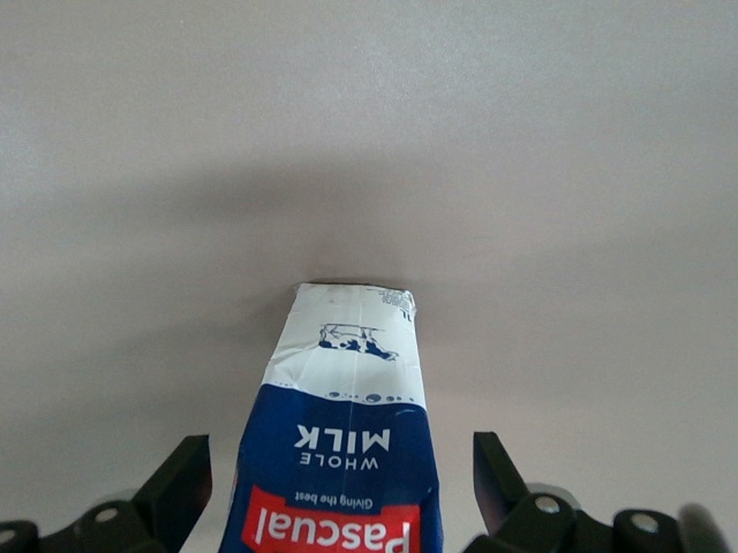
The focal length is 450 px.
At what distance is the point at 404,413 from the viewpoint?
186mm

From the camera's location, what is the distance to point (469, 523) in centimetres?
35.2

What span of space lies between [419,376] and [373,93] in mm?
157

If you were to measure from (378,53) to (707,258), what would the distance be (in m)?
0.249

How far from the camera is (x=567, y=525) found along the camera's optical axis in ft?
0.318

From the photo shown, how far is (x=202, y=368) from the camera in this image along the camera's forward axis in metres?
0.299

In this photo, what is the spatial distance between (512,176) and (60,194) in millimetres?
268

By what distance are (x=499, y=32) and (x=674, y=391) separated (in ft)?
0.907

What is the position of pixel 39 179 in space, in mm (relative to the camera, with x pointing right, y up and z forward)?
(-193, 58, 256)

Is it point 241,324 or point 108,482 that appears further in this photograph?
point 108,482

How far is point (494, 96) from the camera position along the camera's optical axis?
254mm

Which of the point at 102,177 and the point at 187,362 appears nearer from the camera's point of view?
the point at 102,177

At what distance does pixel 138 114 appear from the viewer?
0.815 ft

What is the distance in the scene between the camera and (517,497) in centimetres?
11.3

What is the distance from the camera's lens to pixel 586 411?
32.5 cm

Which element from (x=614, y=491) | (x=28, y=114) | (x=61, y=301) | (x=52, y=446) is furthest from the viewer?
(x=614, y=491)

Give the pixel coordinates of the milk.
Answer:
(346, 427)

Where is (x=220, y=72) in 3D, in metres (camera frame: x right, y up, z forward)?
(-0.083, 0.114, 0.244)
